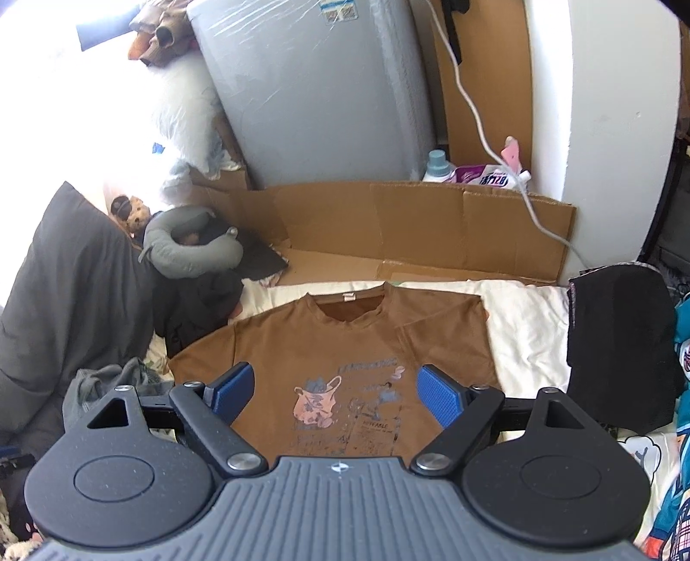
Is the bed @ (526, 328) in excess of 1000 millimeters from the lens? No.
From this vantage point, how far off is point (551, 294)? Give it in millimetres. Roughly 598 millimeters.
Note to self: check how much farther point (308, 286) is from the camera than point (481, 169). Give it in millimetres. Roughly 211 millimeters.
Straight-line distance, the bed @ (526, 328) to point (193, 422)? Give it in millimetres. Roughly 646 millimeters.
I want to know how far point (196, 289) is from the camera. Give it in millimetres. Roughly 746 millimeters.
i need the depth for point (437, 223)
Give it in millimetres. Roughly 682 millimeters.
